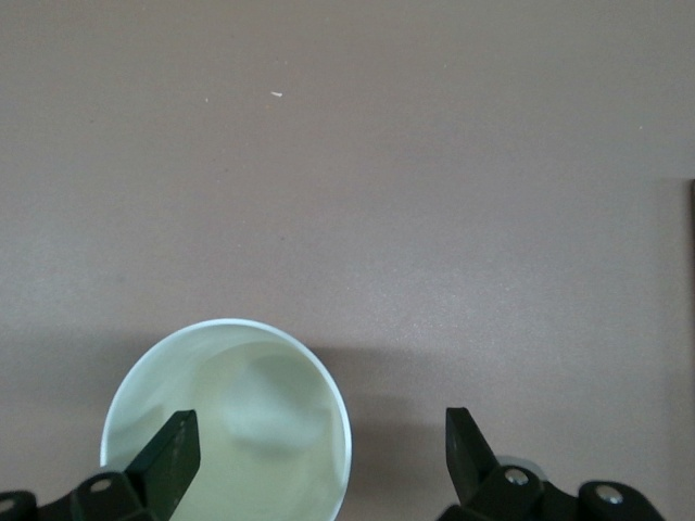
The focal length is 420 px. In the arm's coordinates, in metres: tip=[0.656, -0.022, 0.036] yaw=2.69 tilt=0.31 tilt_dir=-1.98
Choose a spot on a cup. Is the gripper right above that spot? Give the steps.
Cup: pixel (274, 423)
Spot straight below the gripper: (328, 402)
Gap right in the picture ~ -0.025 m
Gap up in the picture ~ -0.010 m
Picture right, in the arm's axes = (cos(yaw), sin(yaw)) = (cos(2.69), sin(2.69)) = (-0.900, 0.436)
Picture up, in the arm's axes = (-sin(yaw), cos(yaw)) = (-0.436, -0.900)
Move = gap right * picture right + gap up * picture up = -0.025 * (-0.900, 0.436) + (-0.010) * (-0.436, -0.900) = (0.027, -0.002) m
New position = tip + move = (0.656, -0.022) + (0.027, -0.002) = (0.683, -0.024) m
Length of the move = sqrt(0.027**2 + (-0.002)**2) = 0.027 m
Lined up (within 0.02 m)? 0.027 >= 0.02, so no
